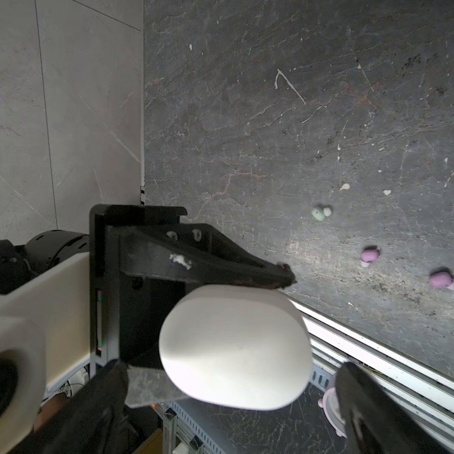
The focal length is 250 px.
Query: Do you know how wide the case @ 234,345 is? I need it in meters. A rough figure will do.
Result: 0.06 m
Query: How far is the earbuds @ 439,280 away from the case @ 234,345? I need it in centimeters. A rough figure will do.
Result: 32 cm
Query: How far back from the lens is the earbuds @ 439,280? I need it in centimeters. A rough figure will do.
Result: 30 cm
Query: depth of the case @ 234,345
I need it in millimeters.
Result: 96 mm
